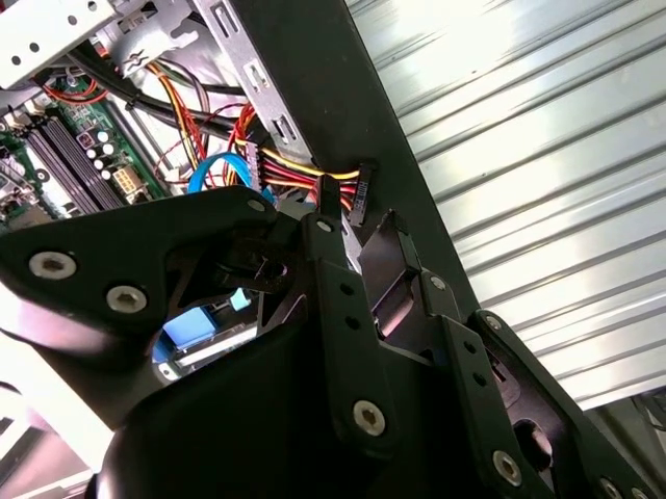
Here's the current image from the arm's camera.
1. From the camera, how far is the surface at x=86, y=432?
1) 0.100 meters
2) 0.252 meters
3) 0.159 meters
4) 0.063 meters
4
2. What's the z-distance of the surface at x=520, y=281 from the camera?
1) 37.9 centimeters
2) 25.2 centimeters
1
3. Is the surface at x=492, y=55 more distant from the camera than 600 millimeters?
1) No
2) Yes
1
